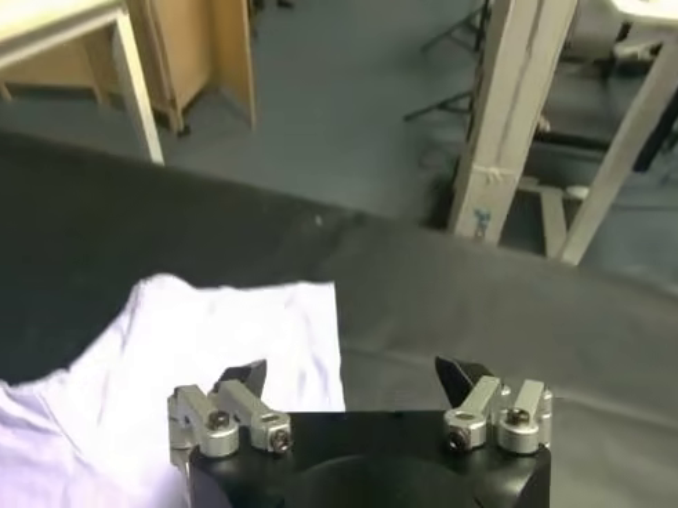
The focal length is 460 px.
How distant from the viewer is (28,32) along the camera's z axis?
2.763 feet

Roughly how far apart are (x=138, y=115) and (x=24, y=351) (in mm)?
930

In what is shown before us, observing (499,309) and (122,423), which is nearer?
(122,423)

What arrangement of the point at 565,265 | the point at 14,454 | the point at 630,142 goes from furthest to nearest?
1. the point at 630,142
2. the point at 565,265
3. the point at 14,454

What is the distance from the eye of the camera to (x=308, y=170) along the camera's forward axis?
71.88 inches

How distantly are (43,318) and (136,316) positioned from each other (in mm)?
69

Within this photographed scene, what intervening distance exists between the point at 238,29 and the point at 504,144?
144.1 cm

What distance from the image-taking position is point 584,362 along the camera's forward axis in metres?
0.313

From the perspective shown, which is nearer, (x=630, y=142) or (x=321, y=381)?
(x=321, y=381)

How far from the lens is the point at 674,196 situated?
69.26 inches

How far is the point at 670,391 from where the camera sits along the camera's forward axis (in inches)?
11.72

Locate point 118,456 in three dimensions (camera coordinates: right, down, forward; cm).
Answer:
(-12.4, 11.4, 25.0)

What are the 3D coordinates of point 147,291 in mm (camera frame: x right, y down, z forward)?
(-145, 29, 340)

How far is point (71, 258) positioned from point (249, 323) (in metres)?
0.172

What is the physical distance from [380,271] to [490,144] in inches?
29.56

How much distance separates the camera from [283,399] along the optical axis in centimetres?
28.2

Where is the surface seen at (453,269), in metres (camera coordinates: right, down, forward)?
(0.095, 0.013, 0.379)

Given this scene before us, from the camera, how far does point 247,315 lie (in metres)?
0.330

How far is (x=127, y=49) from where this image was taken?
98.6 centimetres

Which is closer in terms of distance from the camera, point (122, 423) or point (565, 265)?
point (122, 423)

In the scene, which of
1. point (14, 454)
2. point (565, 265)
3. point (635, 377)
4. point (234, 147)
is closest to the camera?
point (14, 454)

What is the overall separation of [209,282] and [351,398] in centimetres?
14.8

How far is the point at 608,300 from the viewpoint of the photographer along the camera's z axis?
0.359 m
